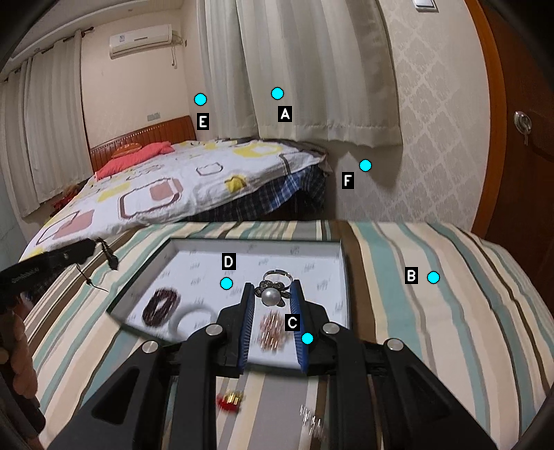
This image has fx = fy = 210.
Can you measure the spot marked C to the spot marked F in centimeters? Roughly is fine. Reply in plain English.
About 89cm.
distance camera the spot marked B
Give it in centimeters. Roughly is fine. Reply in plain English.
The camera is 26cm from the spot marked B.
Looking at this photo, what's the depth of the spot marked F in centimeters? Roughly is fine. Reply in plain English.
Estimated at 79cm.
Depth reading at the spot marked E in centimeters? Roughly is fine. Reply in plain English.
It's roughly 195cm from the lens.
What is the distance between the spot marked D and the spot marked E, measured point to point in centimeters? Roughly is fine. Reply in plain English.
It comes to 242cm.
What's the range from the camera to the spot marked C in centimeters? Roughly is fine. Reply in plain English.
That's 7cm.
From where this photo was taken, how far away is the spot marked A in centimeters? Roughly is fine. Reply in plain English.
Estimated at 87cm.
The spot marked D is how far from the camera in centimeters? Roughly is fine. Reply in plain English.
The depth is 32cm.
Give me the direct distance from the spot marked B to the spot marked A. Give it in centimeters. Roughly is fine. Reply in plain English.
Roughly 101cm in a straight line.
